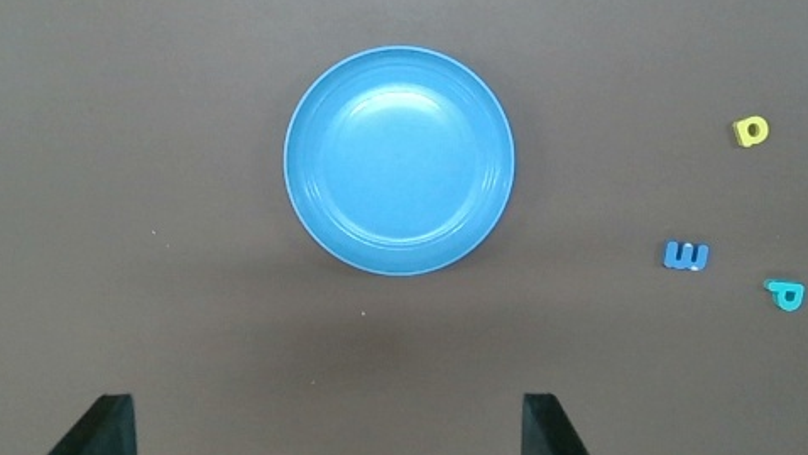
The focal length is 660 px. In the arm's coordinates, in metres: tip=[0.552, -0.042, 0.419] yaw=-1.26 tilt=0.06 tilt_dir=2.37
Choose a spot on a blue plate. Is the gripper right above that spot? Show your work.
Blue plate: pixel (399, 163)
Spot straight below the gripper: (386, 176)
Offset right in the picture ≈ 0.012 m
Offset up in the picture ≈ 0.011 m
Picture right, in the arm's axes = (cos(yaw), sin(yaw)) = (cos(-1.26), sin(-1.26)) = (0.306, -0.952)
Picture up, in the arm's axes = (-sin(yaw), cos(yaw)) = (0.952, 0.306)
Move = offset right × picture right + offset up × picture up = 0.012 × (0.306, -0.952) + 0.011 × (0.952, 0.306) = (0.014, -0.008) m
Goal = tip + move = (0.552, -0.042) + (0.014, -0.008) = (0.566, -0.050) m
Length of the move = √(0.014² + (-0.008)²) = 0.016 m
Lined up (within 0.02 m)? 0.016 < 0.02, so yes
